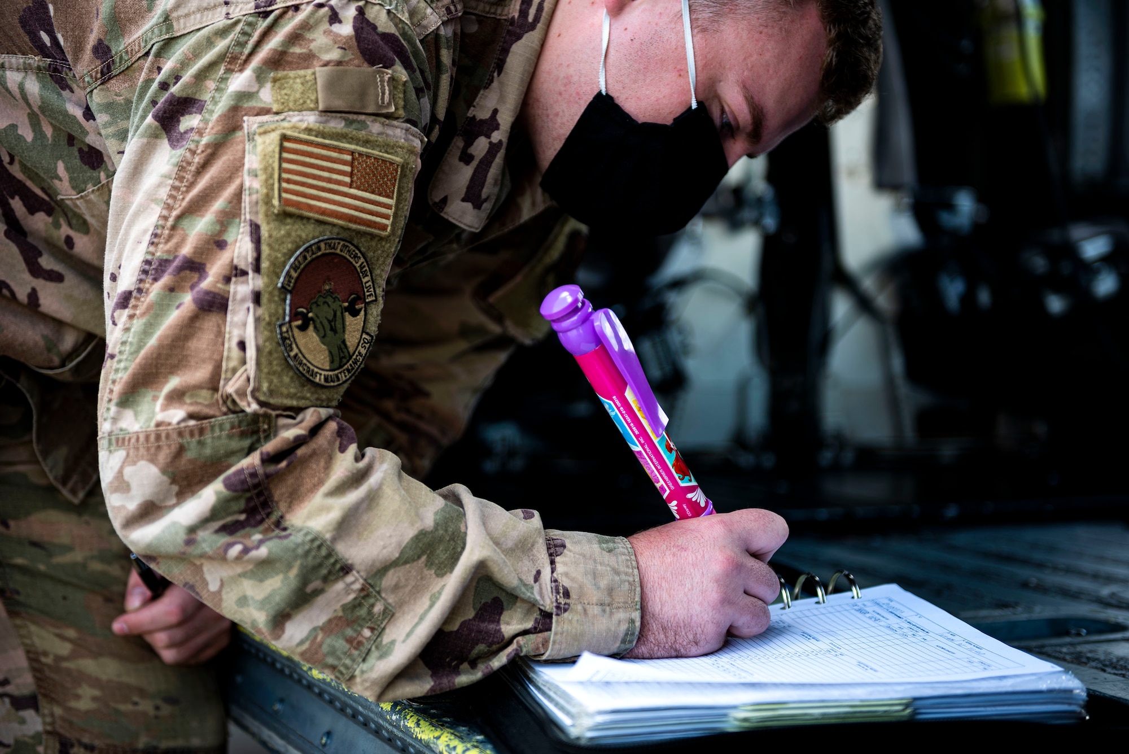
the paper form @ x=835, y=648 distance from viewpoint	62 cm.
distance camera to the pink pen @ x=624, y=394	68 cm.
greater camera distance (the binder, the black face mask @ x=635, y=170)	The black face mask.
